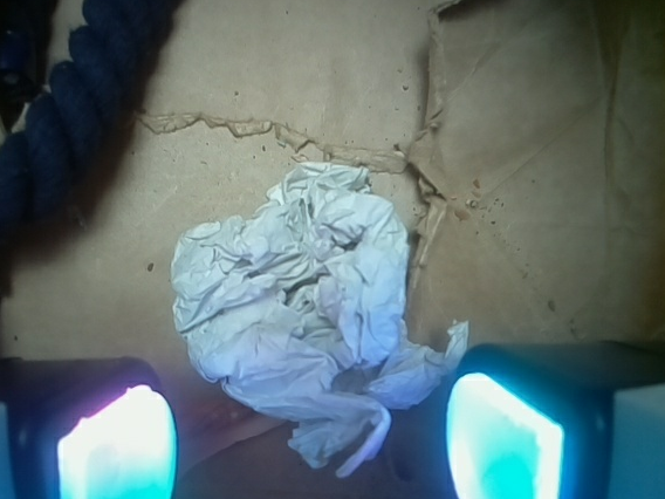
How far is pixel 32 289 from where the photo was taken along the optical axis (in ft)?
0.286

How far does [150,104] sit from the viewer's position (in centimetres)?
9.6

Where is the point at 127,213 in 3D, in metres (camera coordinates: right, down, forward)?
(-0.052, -0.009, 0.093)

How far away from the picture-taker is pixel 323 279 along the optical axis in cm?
6.6

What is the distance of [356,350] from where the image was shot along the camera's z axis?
0.065m

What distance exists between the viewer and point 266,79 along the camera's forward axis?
0.334 ft

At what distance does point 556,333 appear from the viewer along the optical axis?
103 millimetres

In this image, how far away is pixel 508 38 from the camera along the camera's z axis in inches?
4.05

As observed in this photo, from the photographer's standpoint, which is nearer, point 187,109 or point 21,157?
point 21,157

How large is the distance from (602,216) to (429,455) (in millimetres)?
78

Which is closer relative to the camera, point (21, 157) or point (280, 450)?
point (21, 157)

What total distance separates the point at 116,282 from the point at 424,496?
0.094m

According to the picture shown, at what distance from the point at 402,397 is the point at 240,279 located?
0.126 ft

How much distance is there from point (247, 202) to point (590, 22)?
0.359ft

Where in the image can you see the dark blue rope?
(48, 135)

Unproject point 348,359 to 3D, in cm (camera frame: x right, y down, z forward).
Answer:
(0.3, 1.8, 6.6)

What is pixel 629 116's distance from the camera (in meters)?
0.103

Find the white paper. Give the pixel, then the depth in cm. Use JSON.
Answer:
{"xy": [299, 312], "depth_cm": 6.7}
